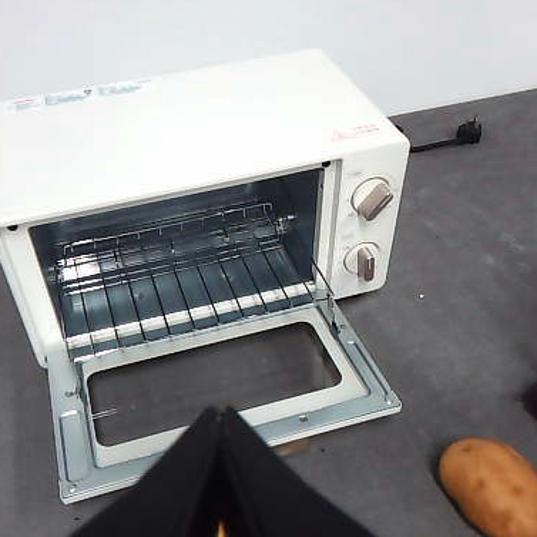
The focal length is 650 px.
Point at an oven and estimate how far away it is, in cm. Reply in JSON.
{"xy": [184, 220], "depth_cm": 74.0}
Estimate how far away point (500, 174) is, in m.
0.86
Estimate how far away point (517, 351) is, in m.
0.65
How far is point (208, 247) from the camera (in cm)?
72.5
